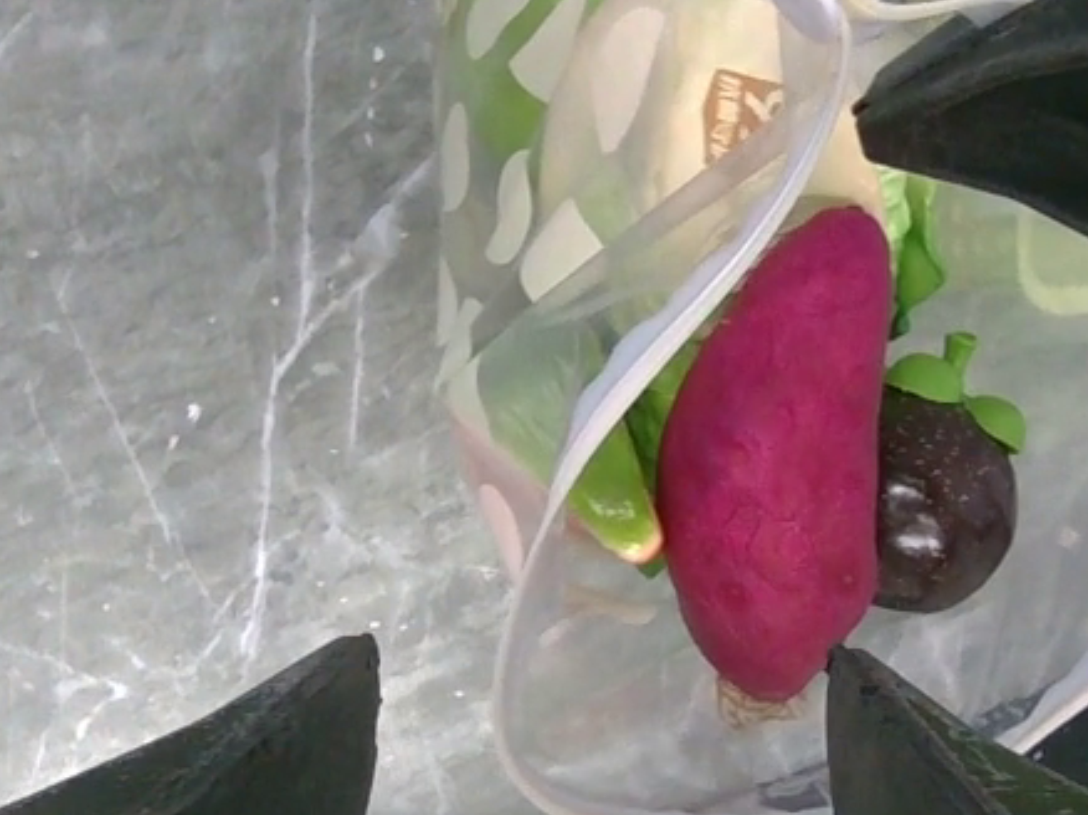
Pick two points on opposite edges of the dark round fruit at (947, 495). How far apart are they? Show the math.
Physical size ≈ 5.5 cm
Opposite edges: (945, 611), (950, 404)
Size in pixels = √((950 − 945)² + (611 − 404)²) = 207 px
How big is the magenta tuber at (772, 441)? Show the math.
Physical size ≈ 10.2 cm
Opposite edges: (758, 699), (784, 240)
Size in pixels = √((784 − 758)² + (699 − 240)²) = 460 px
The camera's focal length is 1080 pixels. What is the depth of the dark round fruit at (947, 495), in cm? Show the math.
Depth = focal length × physical size ÷ size in pixels = 1080 × 5.5 ÷ 207 = 28.7 cm
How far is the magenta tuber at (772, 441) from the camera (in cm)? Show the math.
Depth = focal length × physical size ÷ size in pixels = 1080 × 10.2 ÷ 460 = 23.9 cm
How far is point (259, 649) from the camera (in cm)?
40.3
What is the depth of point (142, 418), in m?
0.378
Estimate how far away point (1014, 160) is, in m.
0.171
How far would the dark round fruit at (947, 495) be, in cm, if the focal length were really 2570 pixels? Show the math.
Depth = focal length × physical size ÷ size in pixels = 2570 × 5.5 ÷ 207 = 68.3 cm
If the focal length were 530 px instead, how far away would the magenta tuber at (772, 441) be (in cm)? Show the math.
Depth = focal length × physical size ÷ size in pixels = 530 × 10.2 ÷ 460 = 11.8 cm
